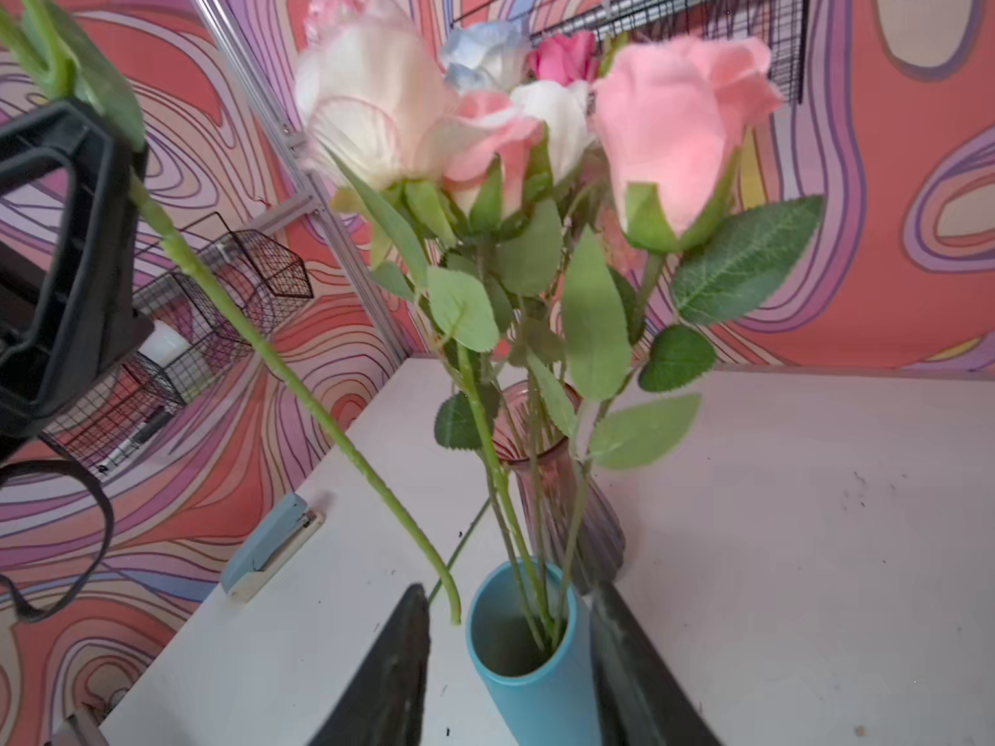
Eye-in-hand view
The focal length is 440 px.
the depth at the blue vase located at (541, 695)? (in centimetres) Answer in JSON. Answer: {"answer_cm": 24.1}
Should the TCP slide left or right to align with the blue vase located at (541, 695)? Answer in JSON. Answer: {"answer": "right"}
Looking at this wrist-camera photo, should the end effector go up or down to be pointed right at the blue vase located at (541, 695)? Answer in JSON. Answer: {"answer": "down"}
